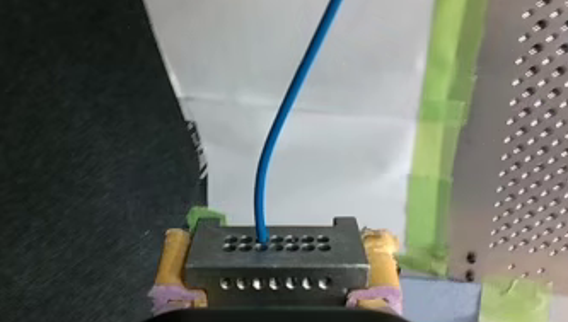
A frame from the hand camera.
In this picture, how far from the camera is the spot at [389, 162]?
About 545 mm
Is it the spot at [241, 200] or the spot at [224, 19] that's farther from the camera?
The spot at [241, 200]
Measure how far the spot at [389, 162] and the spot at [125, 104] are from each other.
About 292 mm
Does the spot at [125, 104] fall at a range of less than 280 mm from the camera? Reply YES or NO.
NO
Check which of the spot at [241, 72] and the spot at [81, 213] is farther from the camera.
The spot at [241, 72]
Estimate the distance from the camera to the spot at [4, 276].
About 417 mm
